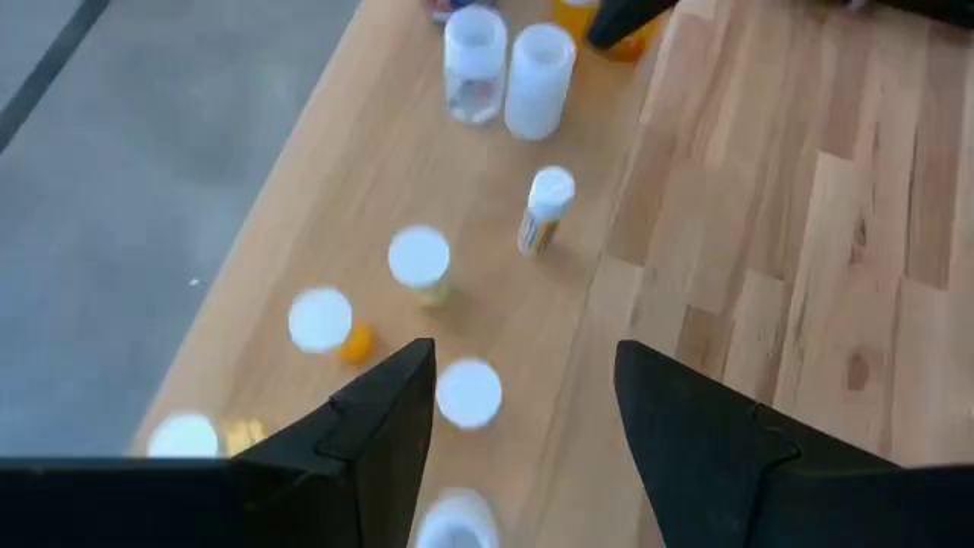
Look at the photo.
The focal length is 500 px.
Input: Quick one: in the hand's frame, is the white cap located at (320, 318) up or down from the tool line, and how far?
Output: down 3 centimetres
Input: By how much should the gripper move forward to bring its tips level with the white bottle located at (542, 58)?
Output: 18 centimetres
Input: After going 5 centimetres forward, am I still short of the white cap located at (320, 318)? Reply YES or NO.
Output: YES
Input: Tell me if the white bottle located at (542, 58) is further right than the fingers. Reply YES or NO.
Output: YES
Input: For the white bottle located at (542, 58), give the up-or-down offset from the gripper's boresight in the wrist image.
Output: up 8 centimetres
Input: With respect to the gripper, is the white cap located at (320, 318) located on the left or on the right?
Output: left
